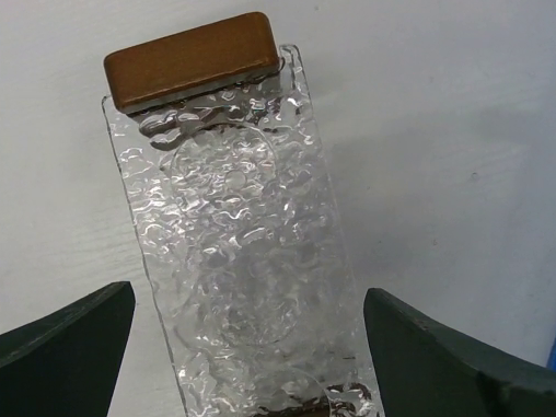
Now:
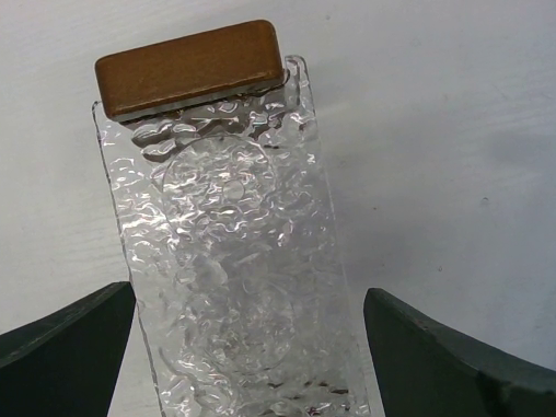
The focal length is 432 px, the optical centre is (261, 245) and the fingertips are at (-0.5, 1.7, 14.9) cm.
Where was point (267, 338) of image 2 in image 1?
[276, 313]
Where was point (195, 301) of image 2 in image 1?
[206, 280]
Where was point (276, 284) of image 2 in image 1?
[281, 260]
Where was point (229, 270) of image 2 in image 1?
[236, 250]
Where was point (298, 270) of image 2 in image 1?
[302, 244]
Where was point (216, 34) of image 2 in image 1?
[214, 27]
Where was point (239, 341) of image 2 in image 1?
[249, 318]
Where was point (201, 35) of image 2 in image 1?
[202, 28]
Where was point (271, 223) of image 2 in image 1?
[274, 207]
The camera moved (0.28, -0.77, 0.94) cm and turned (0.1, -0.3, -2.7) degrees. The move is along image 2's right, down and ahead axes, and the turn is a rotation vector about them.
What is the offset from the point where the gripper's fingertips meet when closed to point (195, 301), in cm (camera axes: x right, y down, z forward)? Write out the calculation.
In image 1: (206, 280)
Lens distortion: small
Corrected for the turn = (206, 280) rotated by (-0.1, 0.3, 2.7) degrees = (207, 278)
Shift in y = 278 - 301 = -23 px
Pixels from centre = 278 - 245 = 33 px
Depth = (focal length · move down - pixels from centre · move ahead) / shift = (432 · (-0.77) - 33 · 0.94) / (-23) = (-332.64 - 31.02) / (-23) = -363.66 / (-23) = 15.8 cm
Right of the camera = (x - centre x) · depth / focal length = (195 - 261) · 15.8 / 432 = -2.4 cm
Down from the camera = (y - centre y) · depth / focal length = (301 - 245) · 15.8 / 432 = 2.0 cm
Offset = (right, down, depth) - fingertips = (-2.4, 2.0, 15.8) - (-0.5, 1.7, 14.9) = (-1.9, 0.3, 0.9) cm
Between the fingers? yes
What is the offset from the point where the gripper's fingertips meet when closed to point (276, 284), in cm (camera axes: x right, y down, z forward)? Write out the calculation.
In image 1: (281, 260)
Lens distortion: small
Corrected for the turn = (281, 260) rotated by (-0.1, 0.3, 2.7) degrees = (283, 262)
Shift in y = 262 - 284 = -22 px
Pixels from centre = 262 - 245 = 17 px
Depth = (focal length · move down - pixels from centre · move ahead) / shift = (432 · (-0.77) - 17 · 0.94) / (-22) = (-332.64 - 15.98) / (-22) = -348.62 / (-22) = 15.8 cm
Right of the camera = (x - centre x) · depth / focal length = (276 - 261) · 15.8 / 432 = 0.5 cm
Down from the camera = (y - centre y) · depth / focal length = (284 - 245) · 15.8 / 432 = 1.4 cm
Offset = (right, down, depth) - fingertips = (0.5, 1.4, 15.8) - (-0.5, 1.7, 14.9) = (1.0, -0.3, 0.9) cm
Between the fingers? maybe
